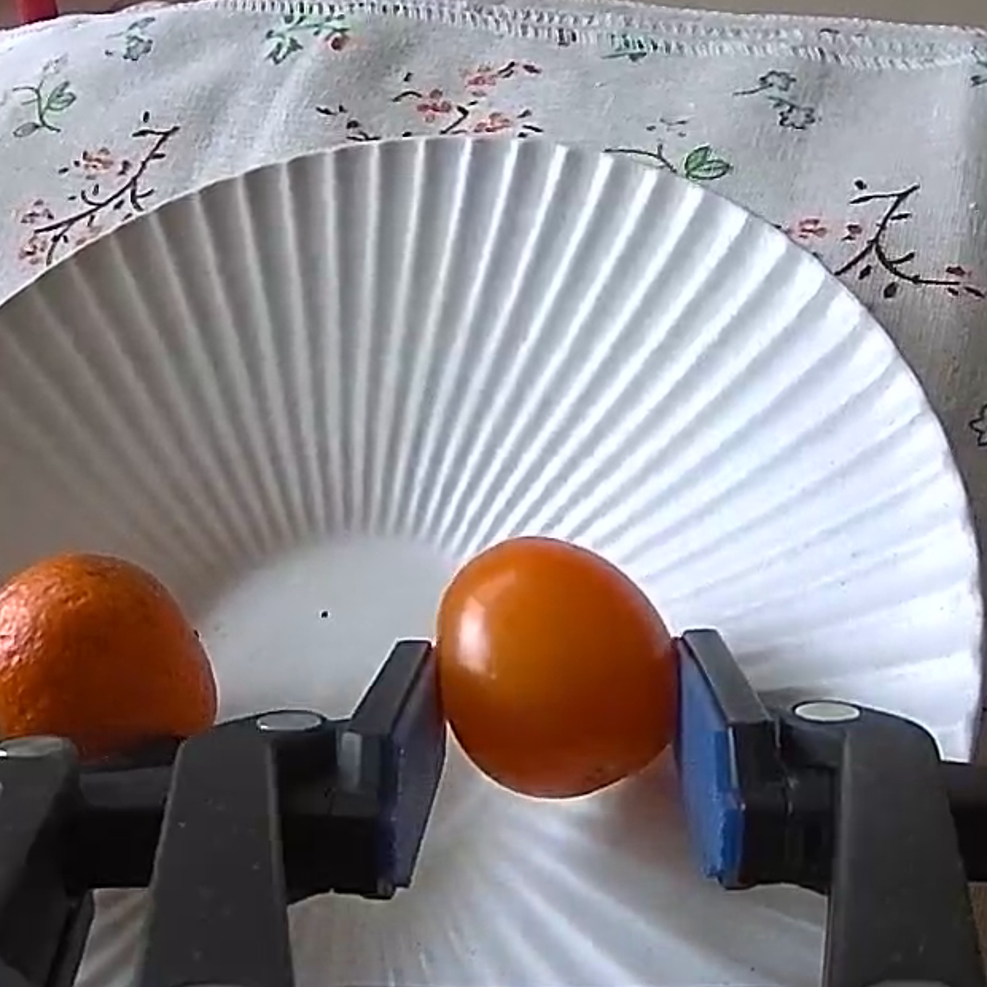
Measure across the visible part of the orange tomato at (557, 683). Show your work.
Physical span: about 3.2 cm
Edges: (557, 542), (557, 798)
Span in pixels = 798 - 542 = 256 px
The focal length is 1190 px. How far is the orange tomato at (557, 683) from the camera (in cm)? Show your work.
Distance from the camera = focal length * physical span / span in pixels = 1190 * 3.2 / 256 = 14.9 cm
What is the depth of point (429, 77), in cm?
30.9
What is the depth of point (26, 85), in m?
0.34
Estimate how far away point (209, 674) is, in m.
0.18
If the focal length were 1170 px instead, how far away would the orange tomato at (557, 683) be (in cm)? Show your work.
Distance from the camera = focal length * physical span / span in pixels = 1170 * 3.2 / 256 = 14.6 cm
